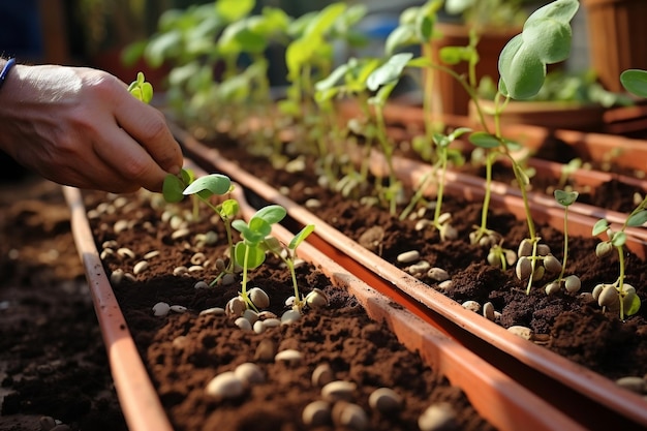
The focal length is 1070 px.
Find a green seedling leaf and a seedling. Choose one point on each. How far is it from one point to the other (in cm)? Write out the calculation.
Green seedling leaf: pixel (209, 185), depth ≈ 50.4 cm
Seedling: pixel (254, 243), depth ≈ 49.0 cm
Difference in the image plane ≈ 3.5 cm
Depth difference = 50.4 - 49.0 = 1.4 cm
Total distance = sqrt(difference in the image plane^2 + depth difference^2) = sqrt(3.5^2 + 1.4^2) = 3.8 cm
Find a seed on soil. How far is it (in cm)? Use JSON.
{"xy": [225, 386], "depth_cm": 41.4}
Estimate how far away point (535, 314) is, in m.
0.494
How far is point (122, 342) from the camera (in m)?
0.454
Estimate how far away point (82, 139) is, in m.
0.526
